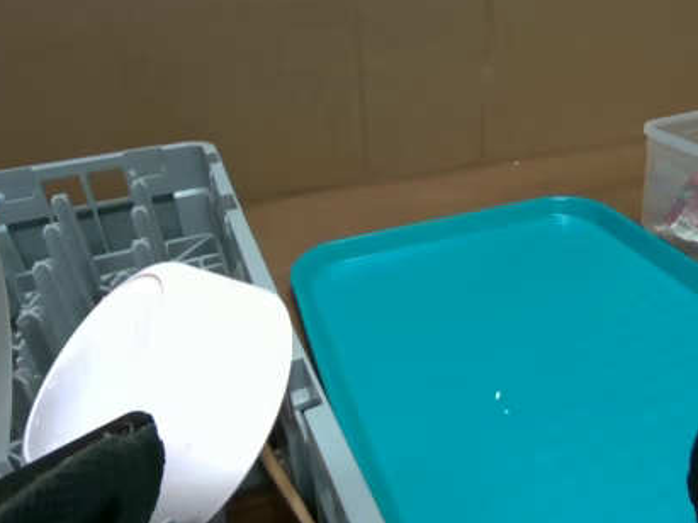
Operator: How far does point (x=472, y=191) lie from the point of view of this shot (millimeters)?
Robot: I'd say 594 millimeters.
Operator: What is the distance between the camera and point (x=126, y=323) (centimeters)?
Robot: Approximately 23.8 centimeters.
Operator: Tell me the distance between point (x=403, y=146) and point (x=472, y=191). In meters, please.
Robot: It comes to 0.095 meters.
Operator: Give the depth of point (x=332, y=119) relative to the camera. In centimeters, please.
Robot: 59.0 centimeters or so.
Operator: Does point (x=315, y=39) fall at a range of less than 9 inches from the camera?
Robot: no
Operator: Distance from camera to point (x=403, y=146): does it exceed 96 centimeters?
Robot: no
